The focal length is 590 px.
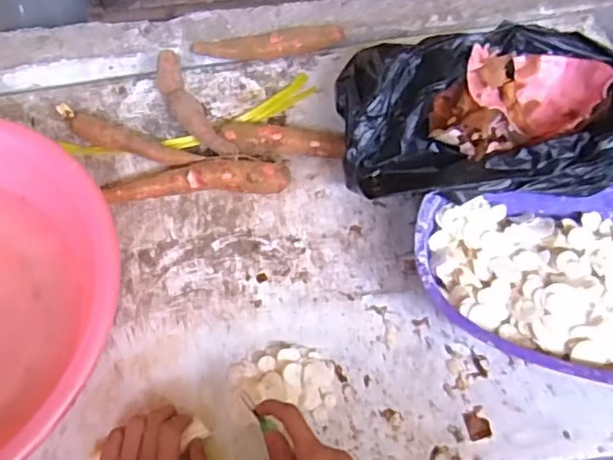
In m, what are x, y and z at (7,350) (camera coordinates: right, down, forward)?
(-0.310, 0.125, 0.564)

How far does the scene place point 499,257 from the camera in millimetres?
627

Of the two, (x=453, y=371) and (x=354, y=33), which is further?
(x=354, y=33)

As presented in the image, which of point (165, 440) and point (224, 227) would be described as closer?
point (165, 440)

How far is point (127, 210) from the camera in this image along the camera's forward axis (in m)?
0.673

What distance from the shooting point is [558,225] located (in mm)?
661

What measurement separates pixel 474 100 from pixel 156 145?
13.93 inches

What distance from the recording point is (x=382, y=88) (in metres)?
0.630

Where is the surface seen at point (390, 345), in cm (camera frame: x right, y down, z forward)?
(7.9, 11.6, 61.7)

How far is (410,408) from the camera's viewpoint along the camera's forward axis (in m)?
0.589

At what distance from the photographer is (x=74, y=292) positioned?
589 mm

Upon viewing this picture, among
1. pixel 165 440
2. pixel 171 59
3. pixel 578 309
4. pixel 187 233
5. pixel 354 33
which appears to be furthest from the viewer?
pixel 354 33

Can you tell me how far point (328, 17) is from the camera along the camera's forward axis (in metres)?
0.844

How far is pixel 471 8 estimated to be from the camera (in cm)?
87.4

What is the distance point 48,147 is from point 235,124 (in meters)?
0.227

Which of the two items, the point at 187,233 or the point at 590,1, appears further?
the point at 590,1

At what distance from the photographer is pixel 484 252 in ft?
2.069

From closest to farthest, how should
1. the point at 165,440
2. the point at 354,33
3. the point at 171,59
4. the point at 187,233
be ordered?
the point at 165,440, the point at 187,233, the point at 171,59, the point at 354,33

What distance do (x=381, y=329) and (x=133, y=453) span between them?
27.5 centimetres

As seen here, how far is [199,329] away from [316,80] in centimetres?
37.8

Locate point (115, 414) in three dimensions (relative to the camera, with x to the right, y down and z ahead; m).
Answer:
(-0.188, 0.182, 0.553)

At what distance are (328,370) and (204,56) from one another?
473mm

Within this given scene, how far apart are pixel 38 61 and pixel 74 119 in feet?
0.462
